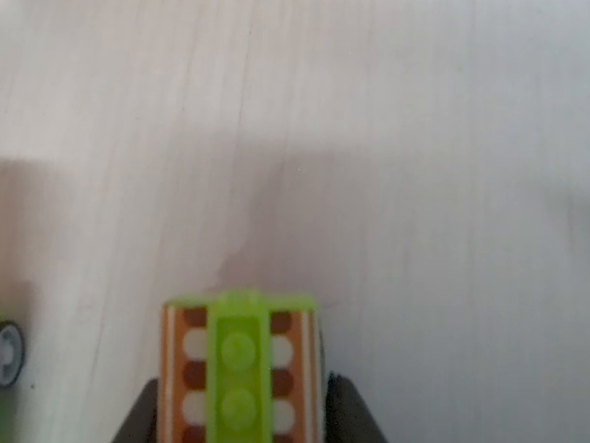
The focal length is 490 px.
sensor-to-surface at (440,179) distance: 11.7 centimeters.
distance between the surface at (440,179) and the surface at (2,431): 11.0 centimeters.
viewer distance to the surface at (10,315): 11.1 centimeters.
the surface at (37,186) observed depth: 11.5 centimeters.
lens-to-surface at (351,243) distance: 11.5 centimeters.
